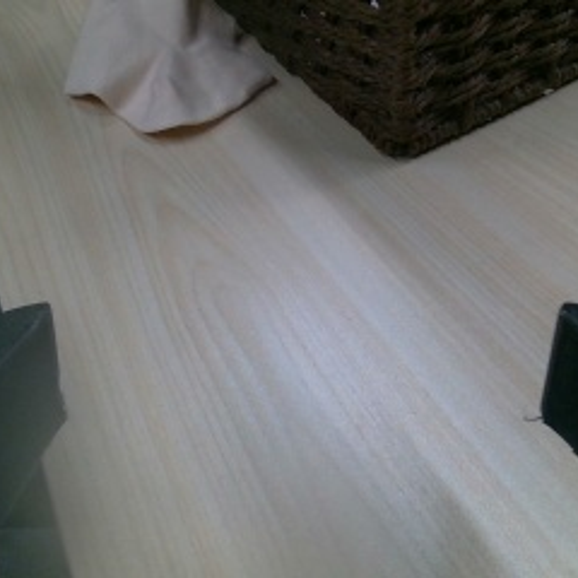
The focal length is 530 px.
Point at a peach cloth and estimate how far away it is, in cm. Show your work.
Location: (162, 63)
Endpoints: (71, 66), (263, 66)
Span in the image = 263 - 71 = 192 px
Real span: about 10.2 cm
Depth = focal length * real span / span in the image = 530 * 10.2 / 192 = 28.2 cm
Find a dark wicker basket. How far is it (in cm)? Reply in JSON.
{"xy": [425, 66], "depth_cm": 18.1}
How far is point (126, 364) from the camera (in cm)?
17.0
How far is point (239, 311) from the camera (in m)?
0.177
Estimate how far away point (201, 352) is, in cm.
16.9
